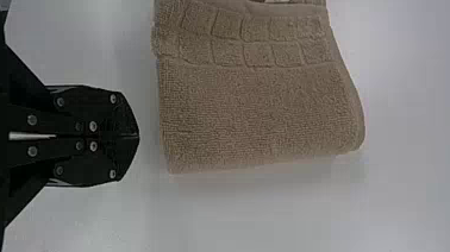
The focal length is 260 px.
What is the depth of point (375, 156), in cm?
26.5
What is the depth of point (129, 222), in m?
0.22
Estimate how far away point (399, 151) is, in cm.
27.0
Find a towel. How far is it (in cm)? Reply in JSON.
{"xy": [255, 112], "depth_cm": 23.1}
